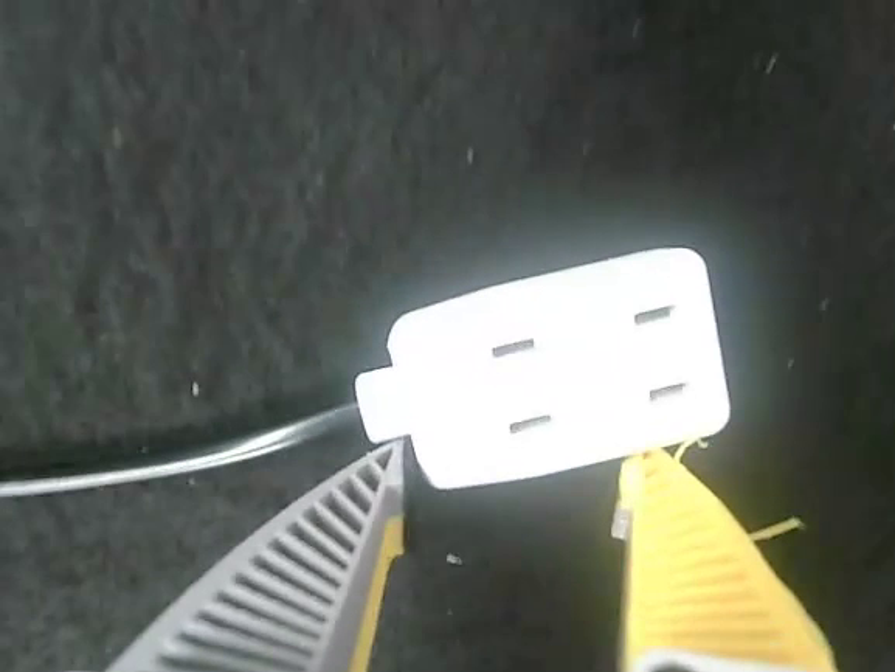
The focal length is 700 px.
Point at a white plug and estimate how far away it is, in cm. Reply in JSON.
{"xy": [580, 365], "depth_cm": 11.5}
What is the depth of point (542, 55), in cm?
12.6
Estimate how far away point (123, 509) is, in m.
0.13
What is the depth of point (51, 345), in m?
0.12
